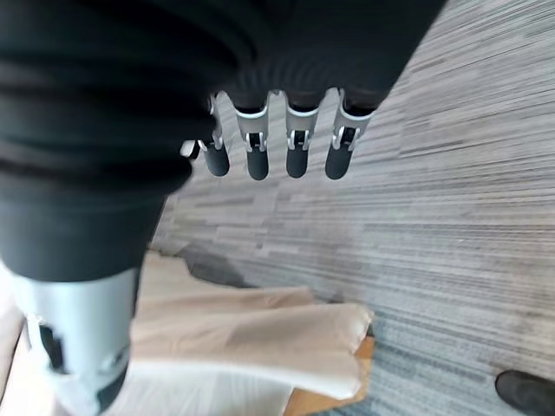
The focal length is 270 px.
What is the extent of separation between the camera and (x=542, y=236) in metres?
0.46

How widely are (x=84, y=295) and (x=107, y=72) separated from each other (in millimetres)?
47

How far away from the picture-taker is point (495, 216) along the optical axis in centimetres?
50.6

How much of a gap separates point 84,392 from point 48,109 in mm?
67

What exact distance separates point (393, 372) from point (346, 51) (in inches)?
25.95

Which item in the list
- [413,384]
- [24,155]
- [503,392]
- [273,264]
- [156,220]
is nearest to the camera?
[24,155]

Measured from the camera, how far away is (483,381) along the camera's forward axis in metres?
0.47

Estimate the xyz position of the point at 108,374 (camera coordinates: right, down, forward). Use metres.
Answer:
(-0.041, 0.040, 0.072)

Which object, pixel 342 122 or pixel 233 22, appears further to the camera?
pixel 342 122

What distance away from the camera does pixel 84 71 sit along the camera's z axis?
0.143ft

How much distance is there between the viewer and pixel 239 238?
3.166ft

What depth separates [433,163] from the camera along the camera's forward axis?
591mm

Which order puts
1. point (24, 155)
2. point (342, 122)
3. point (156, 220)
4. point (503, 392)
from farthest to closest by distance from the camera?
point (503, 392), point (342, 122), point (156, 220), point (24, 155)

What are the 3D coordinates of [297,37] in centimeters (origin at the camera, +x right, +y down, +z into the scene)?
(0.7, -4.1, 6.1)

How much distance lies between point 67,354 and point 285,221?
78.4cm

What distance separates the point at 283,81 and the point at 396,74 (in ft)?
0.11

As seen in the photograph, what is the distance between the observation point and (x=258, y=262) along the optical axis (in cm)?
87.8

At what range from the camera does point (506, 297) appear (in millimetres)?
478

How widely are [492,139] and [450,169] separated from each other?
0.280ft

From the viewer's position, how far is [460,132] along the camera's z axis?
568 mm

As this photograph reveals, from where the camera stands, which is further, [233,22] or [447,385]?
[447,385]

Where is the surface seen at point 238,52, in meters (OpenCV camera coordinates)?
(-0.006, -0.036, 0.059)
